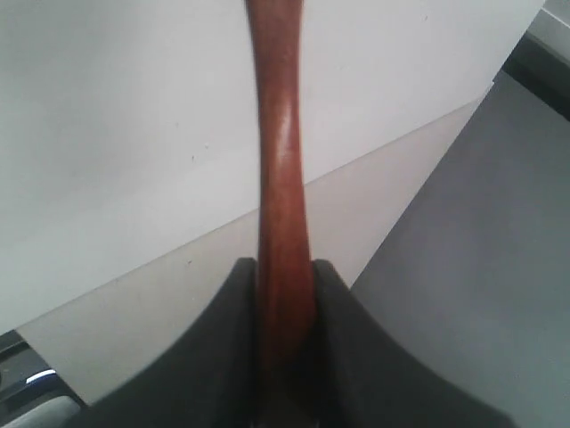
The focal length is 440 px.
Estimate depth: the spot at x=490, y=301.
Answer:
93.1cm.
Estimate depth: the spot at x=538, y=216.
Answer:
91.2cm.
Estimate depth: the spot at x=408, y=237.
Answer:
103.7cm.
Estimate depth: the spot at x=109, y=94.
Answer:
24.8cm.
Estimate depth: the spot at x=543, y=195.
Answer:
91.5cm.
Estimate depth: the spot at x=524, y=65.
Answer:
101.2cm.
